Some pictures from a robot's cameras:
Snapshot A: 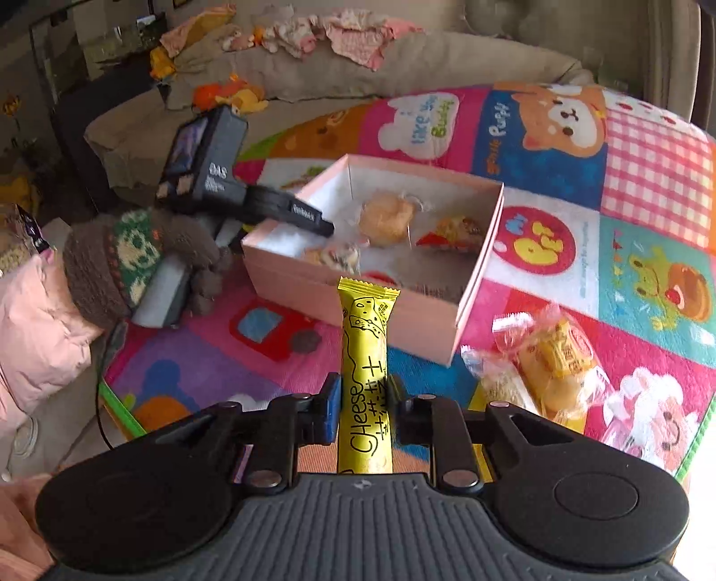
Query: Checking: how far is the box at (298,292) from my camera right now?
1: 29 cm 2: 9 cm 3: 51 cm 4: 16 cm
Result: 1
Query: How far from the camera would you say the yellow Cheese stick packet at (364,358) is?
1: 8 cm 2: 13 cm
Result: 2
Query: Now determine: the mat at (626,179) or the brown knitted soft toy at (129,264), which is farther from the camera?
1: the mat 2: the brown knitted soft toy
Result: 1
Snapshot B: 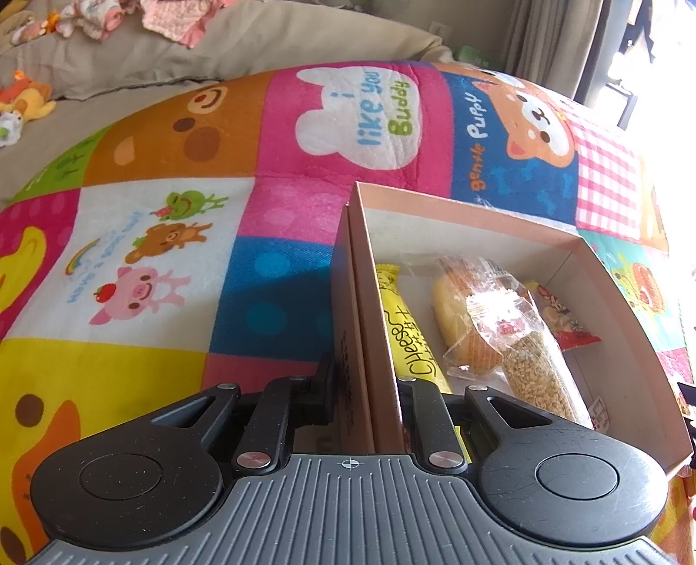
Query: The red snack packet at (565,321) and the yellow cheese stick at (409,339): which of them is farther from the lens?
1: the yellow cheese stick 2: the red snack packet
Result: 2
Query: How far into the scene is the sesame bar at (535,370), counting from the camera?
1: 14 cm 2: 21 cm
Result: 1
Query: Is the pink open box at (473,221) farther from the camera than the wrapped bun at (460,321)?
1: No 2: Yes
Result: 2
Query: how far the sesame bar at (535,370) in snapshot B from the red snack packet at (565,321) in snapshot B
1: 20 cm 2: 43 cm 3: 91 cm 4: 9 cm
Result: 4
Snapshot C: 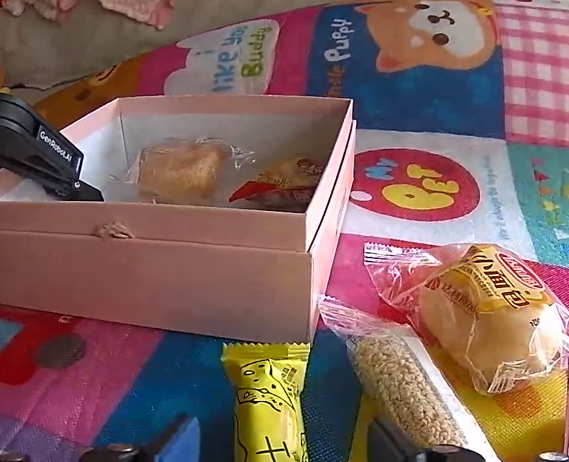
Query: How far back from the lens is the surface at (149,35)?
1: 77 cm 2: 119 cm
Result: 2
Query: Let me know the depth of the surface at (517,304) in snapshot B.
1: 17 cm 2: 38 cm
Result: 1
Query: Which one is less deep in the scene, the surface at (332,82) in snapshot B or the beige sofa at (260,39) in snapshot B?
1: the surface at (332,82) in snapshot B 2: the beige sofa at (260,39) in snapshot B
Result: 1
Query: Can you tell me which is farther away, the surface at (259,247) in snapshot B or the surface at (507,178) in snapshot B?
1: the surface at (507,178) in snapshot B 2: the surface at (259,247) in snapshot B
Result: 1
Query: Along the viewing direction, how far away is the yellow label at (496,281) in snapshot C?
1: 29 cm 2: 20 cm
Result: 2
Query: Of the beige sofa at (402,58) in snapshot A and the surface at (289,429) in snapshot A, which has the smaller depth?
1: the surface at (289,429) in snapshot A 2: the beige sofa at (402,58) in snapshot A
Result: 1
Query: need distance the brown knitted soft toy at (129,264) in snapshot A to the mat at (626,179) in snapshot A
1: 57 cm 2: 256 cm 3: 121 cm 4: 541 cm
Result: 1
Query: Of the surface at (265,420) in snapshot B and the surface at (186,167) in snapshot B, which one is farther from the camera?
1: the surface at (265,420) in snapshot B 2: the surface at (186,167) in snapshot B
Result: 2
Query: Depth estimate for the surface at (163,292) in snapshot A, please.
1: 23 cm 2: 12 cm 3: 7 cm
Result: 1
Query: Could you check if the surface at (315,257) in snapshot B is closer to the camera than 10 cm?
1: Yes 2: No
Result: 2
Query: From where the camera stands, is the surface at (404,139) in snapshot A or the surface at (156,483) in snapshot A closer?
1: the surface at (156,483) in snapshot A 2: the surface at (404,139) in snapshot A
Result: 1
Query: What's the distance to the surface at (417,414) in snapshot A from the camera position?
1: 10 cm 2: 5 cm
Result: 1
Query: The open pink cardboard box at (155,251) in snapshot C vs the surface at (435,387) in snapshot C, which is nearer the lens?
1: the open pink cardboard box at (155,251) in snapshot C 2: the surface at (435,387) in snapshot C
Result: 2
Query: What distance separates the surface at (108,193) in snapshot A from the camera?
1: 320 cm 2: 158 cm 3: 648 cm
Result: 2
